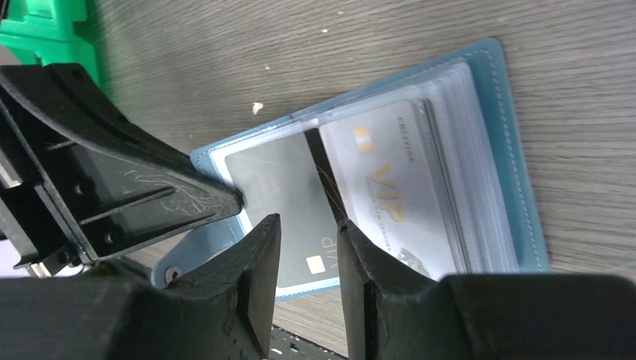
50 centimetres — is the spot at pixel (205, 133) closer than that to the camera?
yes

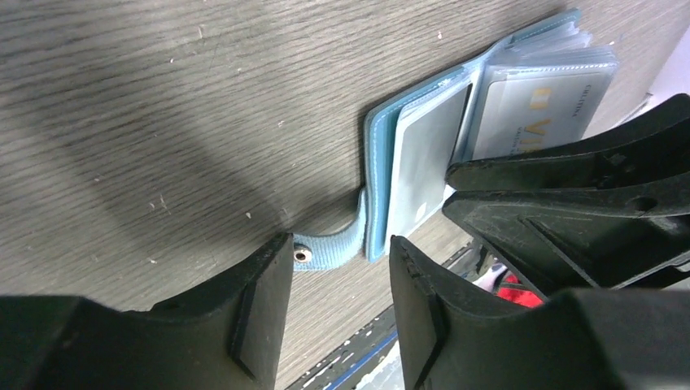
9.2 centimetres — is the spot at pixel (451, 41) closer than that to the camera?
no

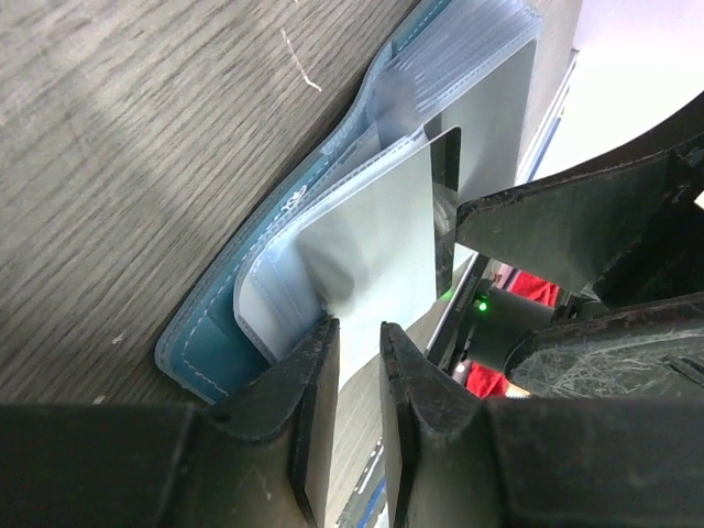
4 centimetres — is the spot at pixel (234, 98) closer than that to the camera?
no

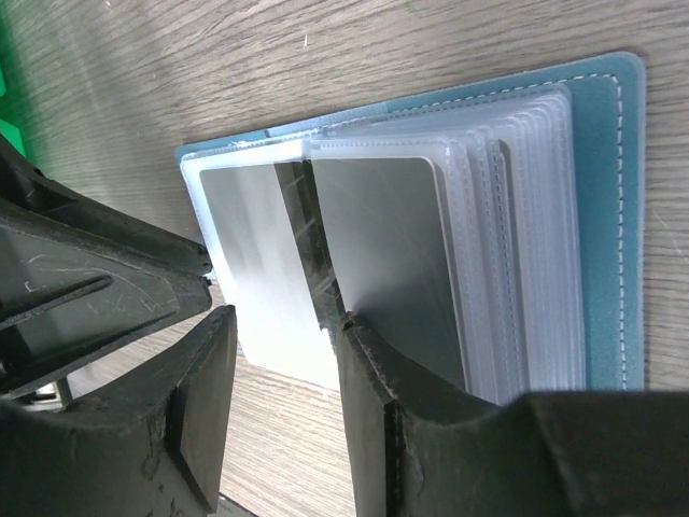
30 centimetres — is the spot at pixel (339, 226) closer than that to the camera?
yes

